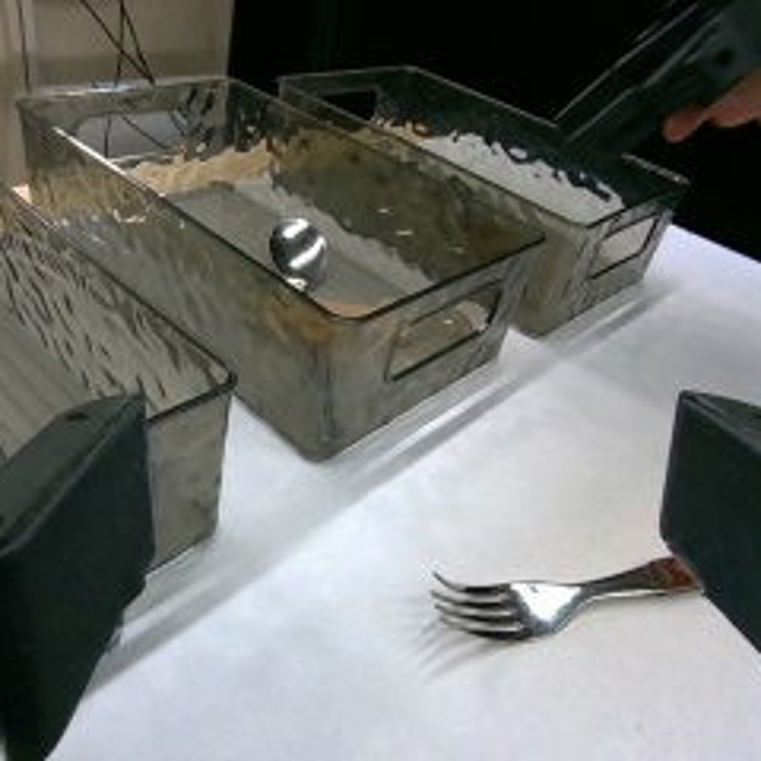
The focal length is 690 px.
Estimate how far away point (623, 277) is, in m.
0.46
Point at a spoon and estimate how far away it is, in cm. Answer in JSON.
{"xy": [299, 248], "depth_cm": 40.7}
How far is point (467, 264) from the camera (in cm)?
39.0
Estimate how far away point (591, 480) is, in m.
0.33
